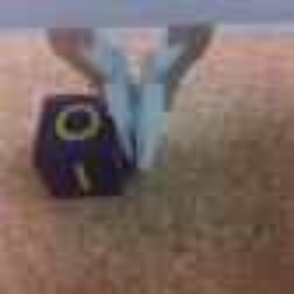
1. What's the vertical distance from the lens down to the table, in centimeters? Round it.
15 cm
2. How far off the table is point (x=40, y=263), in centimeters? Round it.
0 cm
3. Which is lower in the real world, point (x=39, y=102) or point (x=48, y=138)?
point (x=39, y=102)
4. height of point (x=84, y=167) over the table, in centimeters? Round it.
3 cm
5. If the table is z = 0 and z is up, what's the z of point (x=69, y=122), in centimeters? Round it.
3 cm
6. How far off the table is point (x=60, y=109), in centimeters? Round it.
4 cm
